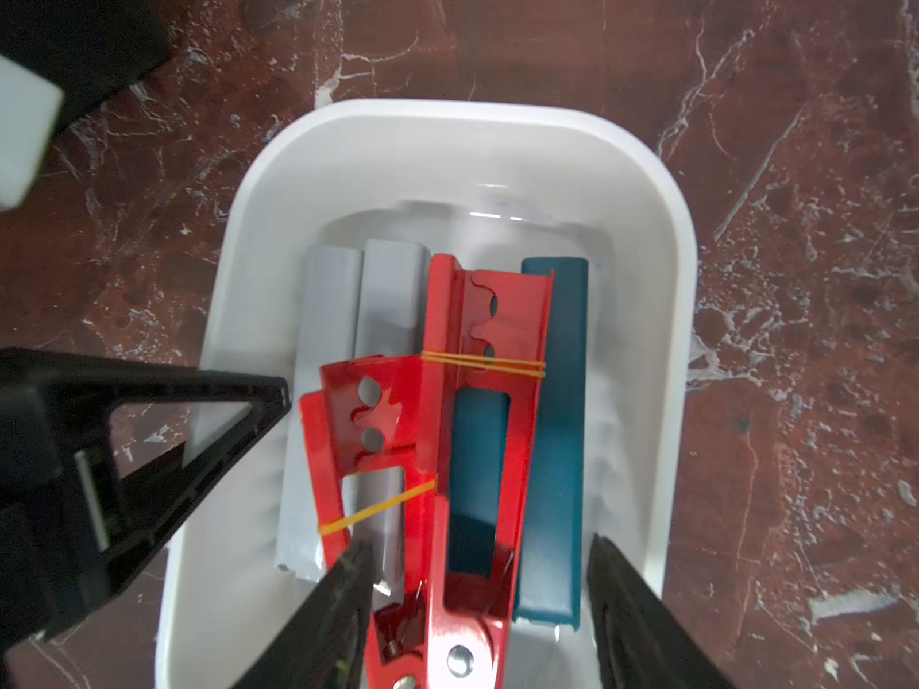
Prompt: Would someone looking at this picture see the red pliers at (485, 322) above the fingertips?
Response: Yes.

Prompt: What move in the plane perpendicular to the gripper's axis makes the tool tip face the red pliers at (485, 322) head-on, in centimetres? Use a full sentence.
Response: To center the red pliers at (485, 322) on the tool axis, the gripper moves 0 cm to the right and 3 cm up.

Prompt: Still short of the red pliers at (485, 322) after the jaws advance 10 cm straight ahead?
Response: No.

